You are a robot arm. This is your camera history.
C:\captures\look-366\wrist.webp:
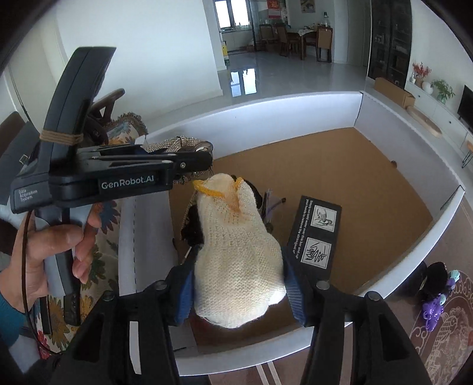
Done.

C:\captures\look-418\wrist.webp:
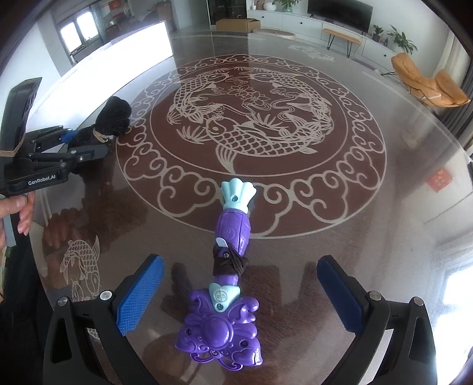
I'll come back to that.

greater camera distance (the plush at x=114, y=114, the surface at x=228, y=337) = The plush at x=114, y=114
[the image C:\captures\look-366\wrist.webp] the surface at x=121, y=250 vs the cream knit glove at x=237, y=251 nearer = The cream knit glove at x=237, y=251
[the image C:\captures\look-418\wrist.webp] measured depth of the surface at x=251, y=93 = 8.1 in
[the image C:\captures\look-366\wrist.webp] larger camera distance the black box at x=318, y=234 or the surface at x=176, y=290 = The black box at x=318, y=234
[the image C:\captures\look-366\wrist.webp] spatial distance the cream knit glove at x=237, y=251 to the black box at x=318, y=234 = 4.8 in
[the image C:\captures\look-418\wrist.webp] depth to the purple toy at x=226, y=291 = 3.8 in
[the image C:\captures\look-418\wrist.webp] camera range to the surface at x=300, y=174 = 5.9 in
